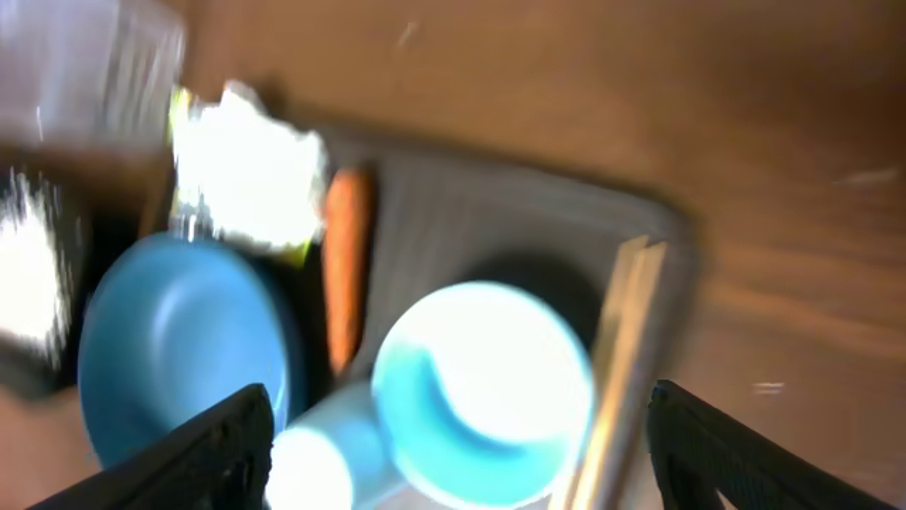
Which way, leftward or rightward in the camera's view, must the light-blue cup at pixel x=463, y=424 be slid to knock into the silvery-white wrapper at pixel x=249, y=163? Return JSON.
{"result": "leftward"}
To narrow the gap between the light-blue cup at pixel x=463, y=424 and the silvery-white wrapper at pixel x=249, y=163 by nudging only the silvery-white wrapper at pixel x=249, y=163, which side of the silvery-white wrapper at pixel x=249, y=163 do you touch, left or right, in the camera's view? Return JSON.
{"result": "left"}
